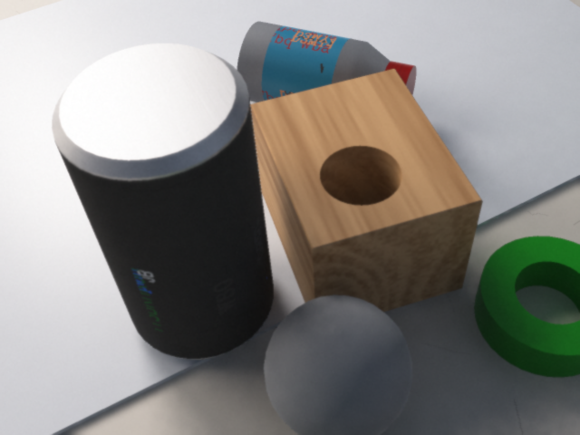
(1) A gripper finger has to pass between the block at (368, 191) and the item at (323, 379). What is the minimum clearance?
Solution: 4 mm
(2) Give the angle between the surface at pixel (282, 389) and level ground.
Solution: 63°
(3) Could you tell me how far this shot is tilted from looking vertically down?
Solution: 40°
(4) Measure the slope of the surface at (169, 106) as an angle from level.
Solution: 0°
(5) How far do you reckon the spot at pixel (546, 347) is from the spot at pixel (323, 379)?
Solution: 100 mm
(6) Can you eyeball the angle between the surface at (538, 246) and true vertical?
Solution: 90°
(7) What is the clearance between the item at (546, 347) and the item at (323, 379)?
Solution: 43 mm
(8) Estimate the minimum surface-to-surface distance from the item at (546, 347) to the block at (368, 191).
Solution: 7 mm
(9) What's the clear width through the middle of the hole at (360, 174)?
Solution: 34 mm
